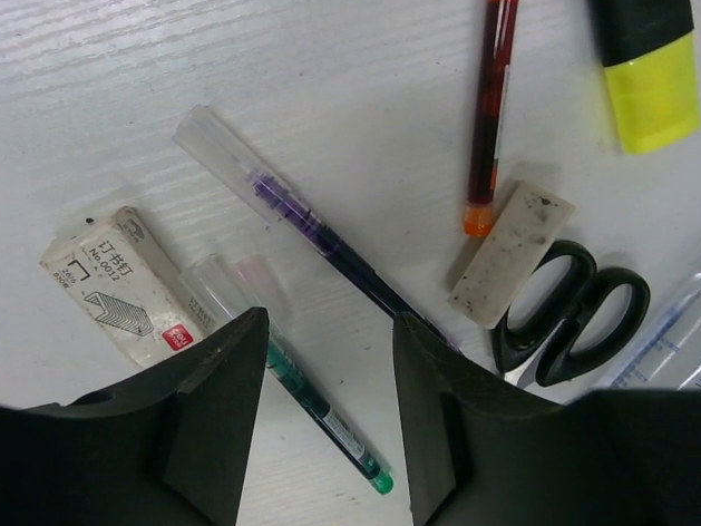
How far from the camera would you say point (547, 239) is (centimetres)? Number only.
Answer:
15.2
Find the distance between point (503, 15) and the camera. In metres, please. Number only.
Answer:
0.133
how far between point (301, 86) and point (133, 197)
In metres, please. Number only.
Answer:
0.068
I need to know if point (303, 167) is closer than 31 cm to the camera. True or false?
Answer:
True
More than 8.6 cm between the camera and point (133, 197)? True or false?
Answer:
True
